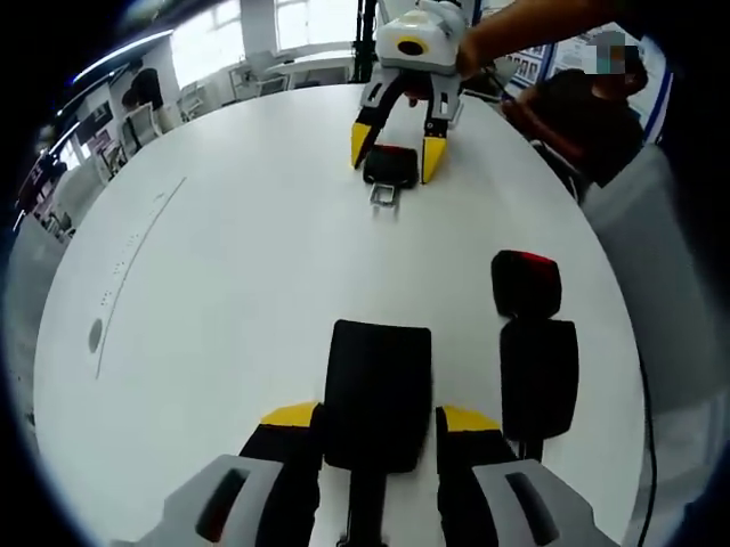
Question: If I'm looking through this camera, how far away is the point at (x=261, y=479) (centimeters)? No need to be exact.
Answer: 5 cm

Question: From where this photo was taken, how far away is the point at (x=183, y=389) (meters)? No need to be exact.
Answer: 0.12 m

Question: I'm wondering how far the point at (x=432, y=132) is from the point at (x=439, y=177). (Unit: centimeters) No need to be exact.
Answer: 5 cm

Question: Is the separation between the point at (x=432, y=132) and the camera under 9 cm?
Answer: No

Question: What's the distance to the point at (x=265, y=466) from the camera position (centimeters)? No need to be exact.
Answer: 5 cm

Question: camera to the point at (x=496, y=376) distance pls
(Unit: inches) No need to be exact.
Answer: 5 in

